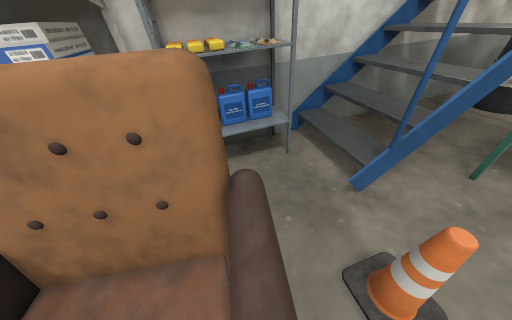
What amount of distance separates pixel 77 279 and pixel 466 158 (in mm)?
2153

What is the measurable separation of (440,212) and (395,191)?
0.216 m

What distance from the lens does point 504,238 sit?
33.64 inches

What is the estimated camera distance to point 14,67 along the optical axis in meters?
0.259

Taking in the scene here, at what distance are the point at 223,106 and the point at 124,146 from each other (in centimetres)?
95.9

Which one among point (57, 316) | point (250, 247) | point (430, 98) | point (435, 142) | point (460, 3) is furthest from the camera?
point (430, 98)

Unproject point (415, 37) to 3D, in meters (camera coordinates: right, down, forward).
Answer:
(1.446, -1.111, 1.627)

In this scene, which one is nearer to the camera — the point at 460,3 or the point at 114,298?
the point at 114,298

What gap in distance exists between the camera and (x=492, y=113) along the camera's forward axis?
69.49 inches

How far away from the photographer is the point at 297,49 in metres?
1.364

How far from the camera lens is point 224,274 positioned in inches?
16.66

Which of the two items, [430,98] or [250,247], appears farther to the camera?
[430,98]

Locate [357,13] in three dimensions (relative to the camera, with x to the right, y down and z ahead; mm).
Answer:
(764, -1102, 1350)

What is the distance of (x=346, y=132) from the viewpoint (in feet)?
4.339

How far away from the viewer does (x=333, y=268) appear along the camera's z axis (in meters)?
0.806

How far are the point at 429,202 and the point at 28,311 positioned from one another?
1.635m

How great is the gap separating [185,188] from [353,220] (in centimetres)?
95.9

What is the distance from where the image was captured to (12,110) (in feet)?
0.861

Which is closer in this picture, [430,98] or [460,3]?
[460,3]

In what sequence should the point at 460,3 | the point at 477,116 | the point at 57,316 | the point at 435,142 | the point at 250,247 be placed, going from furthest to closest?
the point at 477,116 → the point at 435,142 → the point at 460,3 → the point at 57,316 → the point at 250,247

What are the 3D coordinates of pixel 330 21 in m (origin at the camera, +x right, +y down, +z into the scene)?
(0.549, -1.021, 1.322)

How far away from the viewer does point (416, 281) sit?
0.531 metres

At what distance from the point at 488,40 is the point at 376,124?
5.332 feet
